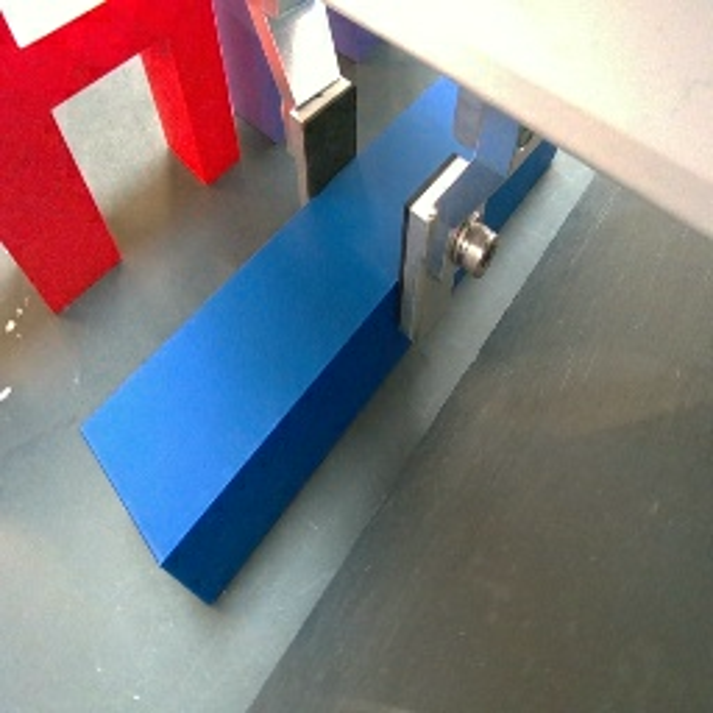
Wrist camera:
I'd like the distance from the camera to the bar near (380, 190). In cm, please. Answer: approx. 14 cm
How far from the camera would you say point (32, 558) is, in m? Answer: approx. 0.13 m
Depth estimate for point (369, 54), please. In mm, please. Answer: approx. 234 mm
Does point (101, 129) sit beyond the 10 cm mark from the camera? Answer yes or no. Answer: yes
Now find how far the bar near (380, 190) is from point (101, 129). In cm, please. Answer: approx. 16 cm
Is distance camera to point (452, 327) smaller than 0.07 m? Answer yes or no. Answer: no
